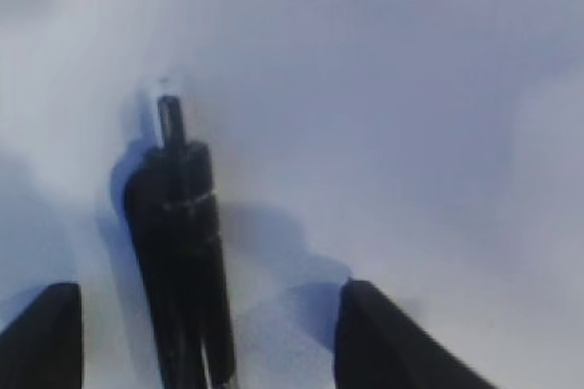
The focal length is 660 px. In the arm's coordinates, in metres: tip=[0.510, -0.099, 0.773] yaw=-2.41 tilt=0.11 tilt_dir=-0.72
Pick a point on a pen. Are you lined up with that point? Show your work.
Pen: pixel (186, 285)
Going straight down, the gripper lands at: (211, 328)
Offset right in the picture ≈ -0.005 m
Offset up in the picture ≈ 0.011 m
Picture right, in the arm's axes = (cos(yaw), sin(yaw)) = (cos(-2.41), sin(-2.41)) = (-0.744, -0.668)
Picture up, in the arm's axes = (-sin(yaw), cos(yaw)) = (0.668, -0.744)
Move = offset right · picture right + offset up · picture up = -0.005 · (-0.744, -0.668) + 0.011 · (0.668, -0.744) = (0.011, -0.005) m
New position = tip + move = (0.510, -0.099) + (0.011, -0.005) = (0.521, -0.104) m
Length of the move = √(0.011² + (-0.005)²) = 0.012 m
Lined up (within 0.02 m)? 0.012 < 0.02, so yes
